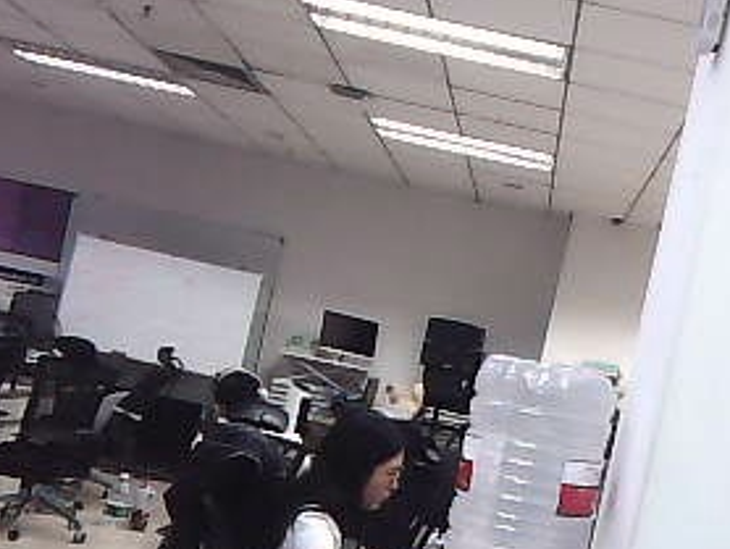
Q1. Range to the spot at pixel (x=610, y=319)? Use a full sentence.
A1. The distance from the camera to the spot at pixel (x=610, y=319) is 16.1 feet.

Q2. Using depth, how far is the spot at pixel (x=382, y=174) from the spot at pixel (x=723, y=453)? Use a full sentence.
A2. The segment joining the spot at pixel (x=382, y=174) and the spot at pixel (x=723, y=453) has a length of 12.0 feet.

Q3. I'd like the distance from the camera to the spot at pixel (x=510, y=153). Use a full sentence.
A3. The distance between the lens and the spot at pixel (x=510, y=153) is 16.5 feet.

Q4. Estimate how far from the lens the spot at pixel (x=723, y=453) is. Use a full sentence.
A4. Relative to the camera, the spot at pixel (x=723, y=453) sits at a depth of 5.4 feet.

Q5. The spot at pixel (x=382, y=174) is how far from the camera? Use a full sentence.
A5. Looking through the camera, the spot at pixel (x=382, y=174) is about 17.0 feet away.

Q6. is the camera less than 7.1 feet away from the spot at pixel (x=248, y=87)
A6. No.

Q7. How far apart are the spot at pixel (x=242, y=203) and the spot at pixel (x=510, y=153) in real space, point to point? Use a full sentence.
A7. The actual distance between the spot at pixel (x=242, y=203) and the spot at pixel (x=510, y=153) is close to 3.9 feet.

